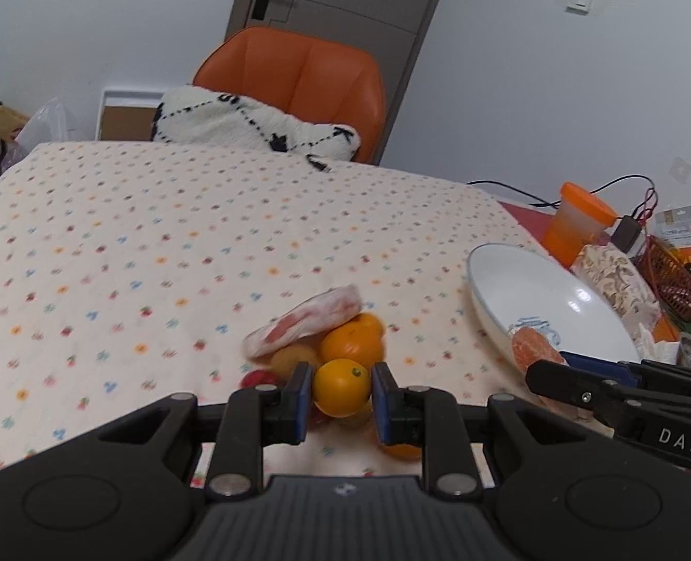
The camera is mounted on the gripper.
Input: i need the depth for the spot at <349, 294>
Options: 9.6 inches | 4.6 inches
Output: 9.6 inches
Input: i need the depth for the spot at <262, 107>
Options: 14.8 inches | 31.6 inches
Output: 31.6 inches
Input: i need the depth for the spot at <608, 338>
Options: 13.2 inches | 19.3 inches
Output: 13.2 inches
Input: i need the depth for the spot at <362, 40>
Options: 29.6 inches | 59.4 inches | 14.8 inches
Output: 59.4 inches
Input: i need the depth for the spot at <336, 219>
Options: 15.9 inches | 25.7 inches
Output: 15.9 inches
Input: i need the depth for the spot at <226, 95>
Options: 30.1 inches | 47.5 inches
Output: 30.1 inches
Input: How much distance separates the camera from the spot at <340, 365>?
Options: 5.9 inches | 2.8 inches | 1.9 inches | 4.1 inches
Output: 5.9 inches
